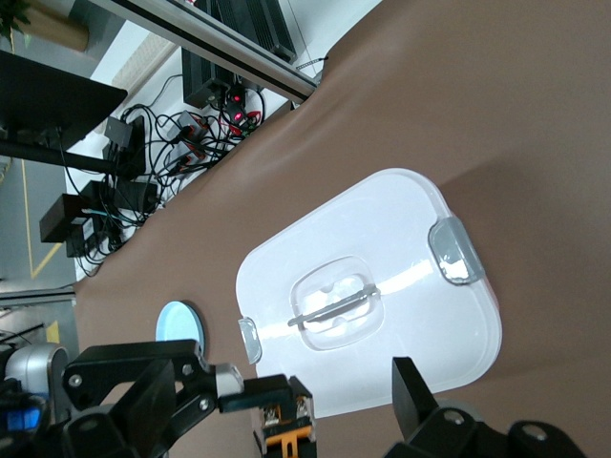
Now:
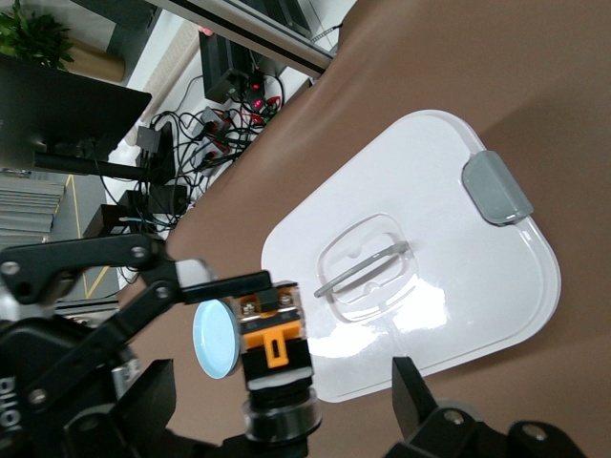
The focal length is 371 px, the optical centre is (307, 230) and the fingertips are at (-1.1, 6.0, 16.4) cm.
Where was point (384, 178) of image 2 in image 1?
[358, 224]
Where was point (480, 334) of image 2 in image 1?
[432, 376]
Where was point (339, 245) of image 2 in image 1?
[312, 278]
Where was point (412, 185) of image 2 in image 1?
[384, 235]
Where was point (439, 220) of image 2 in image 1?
[405, 271]
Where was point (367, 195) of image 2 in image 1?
[342, 236]
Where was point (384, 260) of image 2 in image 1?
[354, 300]
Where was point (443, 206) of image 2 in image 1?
[410, 259]
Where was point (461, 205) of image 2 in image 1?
[425, 261]
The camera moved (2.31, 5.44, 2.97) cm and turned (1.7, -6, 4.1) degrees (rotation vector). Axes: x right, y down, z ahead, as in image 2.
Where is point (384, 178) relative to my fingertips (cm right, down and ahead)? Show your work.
Same point in image 1: (358, 224)
Lens distortion: small
With the camera's turn undone = (358, 224) rotated by (-1.7, 6, -4.1) degrees = (398, 230)
Shift in y = 230 - 178 = 52 px
Pixels from centre = 230 - 230 = 0 px
Depth = (focal length × move down - pixels from centre × move ahead) / shift = (371 × 5.44 - 0 × 2.97) / 52 = (2018.24 - 0) / 52 = 2018.24 / 52 = 38.8 cm
Right of the camera = (x - centre x) × depth / focal length = (384 - 307) × 38.8 / 371 = 8.1 cm
Down from the camera = (y - centre y) × depth / focal length = (178 - 230) × 38.8 / 371 = -5.4 cm
Offset = (right, down, depth) - fingertips = (8.1, -5.4, 38.8) - (-1.1, 6.0, 16.4) = (9.2, -11.4, 22.4) cm
Between the fingers? no
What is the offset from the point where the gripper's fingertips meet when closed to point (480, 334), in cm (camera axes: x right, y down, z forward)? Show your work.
Same point in image 1: (432, 376)
Lens distortion: small
With the camera's turn undone = (432, 376) rotated by (-1.7, 6, -4.1) degrees = (490, 384)
Shift in y = 384 - 334 = 50 px
Pixels from centre = 384 - 230 = 154 px
Depth = (focal length × move down - pixels from centre × move ahead) / shift = (371 × 5.44 - 154 × 2.97) / 50 = (2018.24 - 457.38) / 50 = 1560.86 / 50 = 31.2 cm
Right of the camera ≈ 14.7 cm
Down from the camera ≈ 8.8 cm
Offset = (right, down, depth) - fingertips = (14.7, 8.8, 31.2) - (-1.1, 6.0, 16.4) = (15.8, 2.8, 14.8) cm
Between the fingers? no
